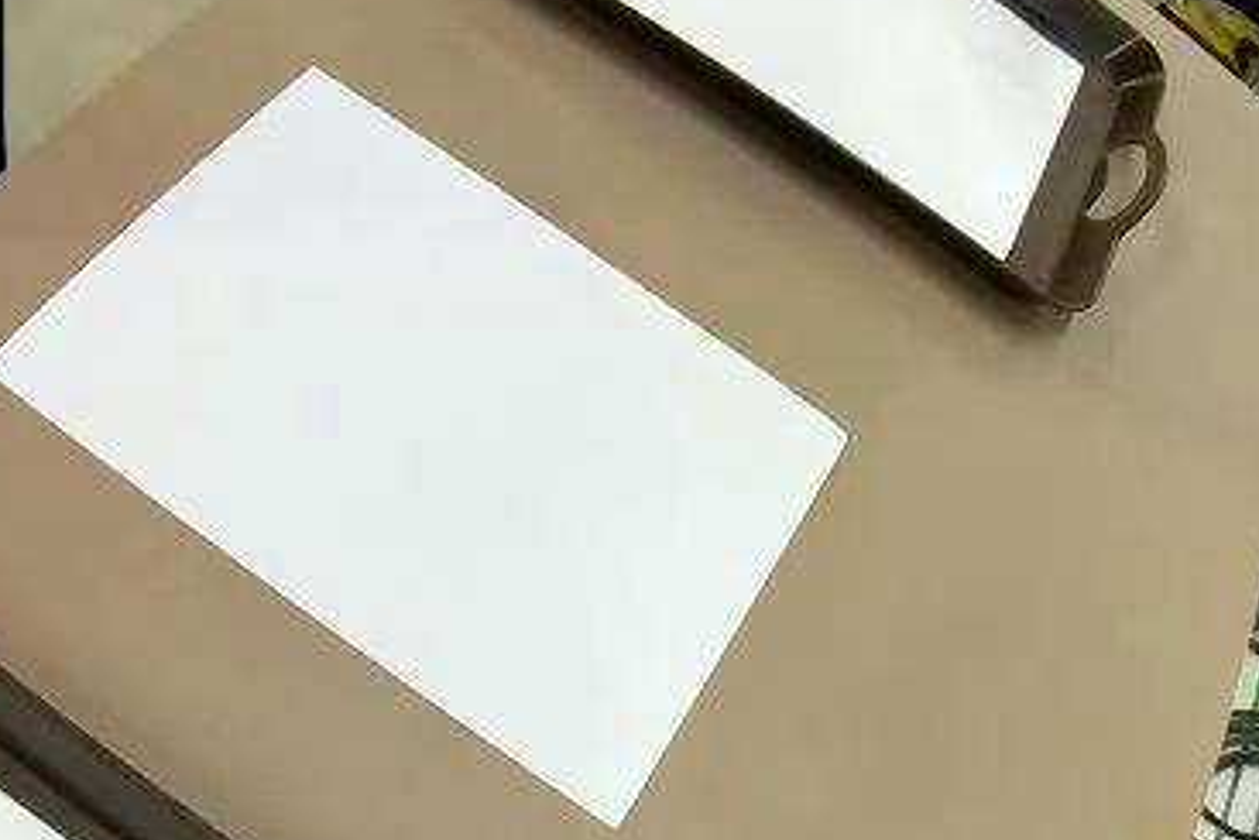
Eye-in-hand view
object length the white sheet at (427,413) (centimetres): 29.6
